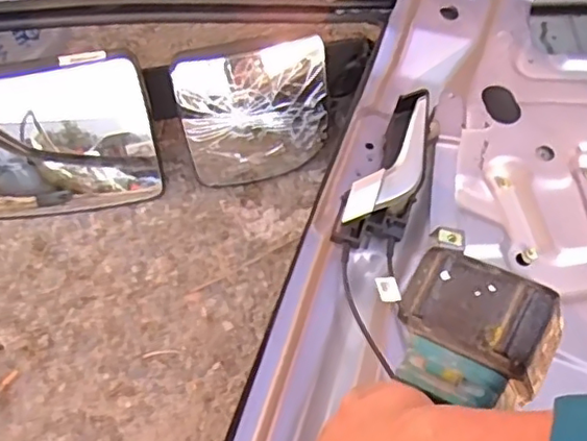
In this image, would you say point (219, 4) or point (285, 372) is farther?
point (219, 4)

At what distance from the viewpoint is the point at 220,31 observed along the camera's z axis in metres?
1.092

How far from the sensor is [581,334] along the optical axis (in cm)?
60.9

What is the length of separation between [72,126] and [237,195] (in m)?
0.670

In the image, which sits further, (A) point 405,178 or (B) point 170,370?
(B) point 170,370

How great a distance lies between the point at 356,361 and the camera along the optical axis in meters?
0.603

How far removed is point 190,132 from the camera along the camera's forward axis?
862mm

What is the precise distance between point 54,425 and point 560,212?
0.625m

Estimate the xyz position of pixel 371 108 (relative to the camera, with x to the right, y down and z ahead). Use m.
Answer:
(0.096, -0.137, 0.783)

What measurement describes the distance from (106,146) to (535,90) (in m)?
0.972

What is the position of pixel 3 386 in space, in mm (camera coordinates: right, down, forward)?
(-355, 204, 790)

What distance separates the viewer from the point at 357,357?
1.980 feet

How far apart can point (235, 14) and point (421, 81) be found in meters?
0.277

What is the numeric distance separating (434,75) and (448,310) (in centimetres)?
50.8

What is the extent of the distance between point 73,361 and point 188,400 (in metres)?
0.159

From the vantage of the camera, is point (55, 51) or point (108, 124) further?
point (108, 124)

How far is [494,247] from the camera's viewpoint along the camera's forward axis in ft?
2.118

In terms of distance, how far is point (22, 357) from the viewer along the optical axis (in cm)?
80.6

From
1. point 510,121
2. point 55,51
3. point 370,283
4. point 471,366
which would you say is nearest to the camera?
point 471,366

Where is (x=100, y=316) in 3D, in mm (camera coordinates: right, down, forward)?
(-251, 125, 836)

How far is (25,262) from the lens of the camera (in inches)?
34.89

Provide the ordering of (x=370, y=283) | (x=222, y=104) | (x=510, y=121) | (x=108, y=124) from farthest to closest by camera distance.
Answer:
(x=108, y=124)
(x=222, y=104)
(x=510, y=121)
(x=370, y=283)

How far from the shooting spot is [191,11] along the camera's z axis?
876 millimetres
